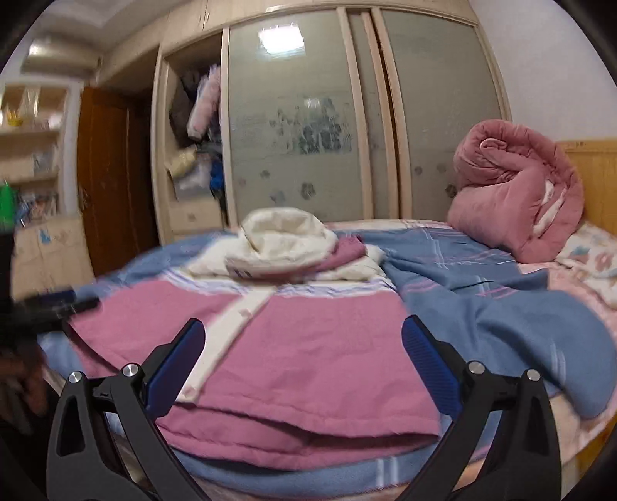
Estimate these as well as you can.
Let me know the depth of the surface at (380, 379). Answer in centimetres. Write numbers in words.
Twenty centimetres
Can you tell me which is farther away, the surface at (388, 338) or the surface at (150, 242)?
The surface at (150, 242)
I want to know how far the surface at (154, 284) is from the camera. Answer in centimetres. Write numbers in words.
Forty-four centimetres
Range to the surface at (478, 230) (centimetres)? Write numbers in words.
Sixty-nine centimetres
